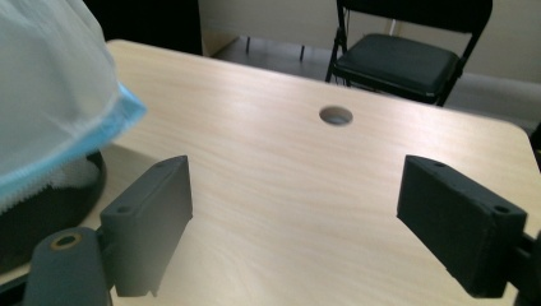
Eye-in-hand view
Estimate the true distance between the point at (248, 185) and the point at (370, 198). (Unit: cm) Tell me briefly. Answer: Around 14.2 cm.
Is the gap between the camera and the point at (138, 199) smaller than 4.8 cm? True or false? Answer: False.
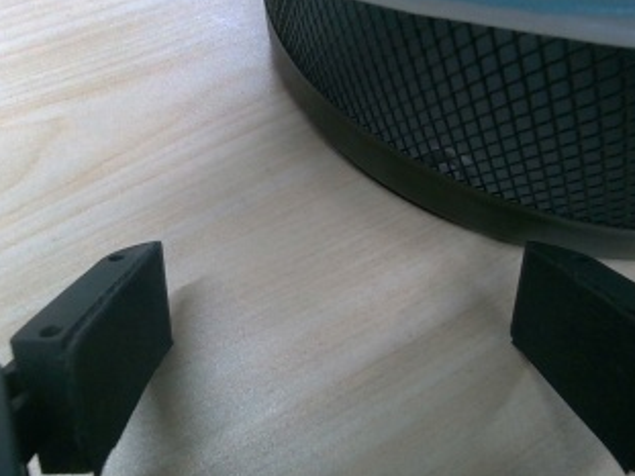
Estimate the true distance between the point at (480, 336) and the point at (556, 360). (Unit: cm) Tell me briefly. Answer: Around 4.9 cm.
Is the gap between the camera and the point at (548, 152) smaller than 20 cm? True or false? Answer: True.
